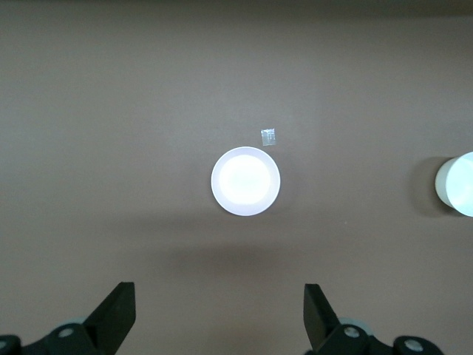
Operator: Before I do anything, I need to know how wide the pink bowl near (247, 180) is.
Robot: 4.9 inches
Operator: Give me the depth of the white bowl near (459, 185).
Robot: 20.7 inches
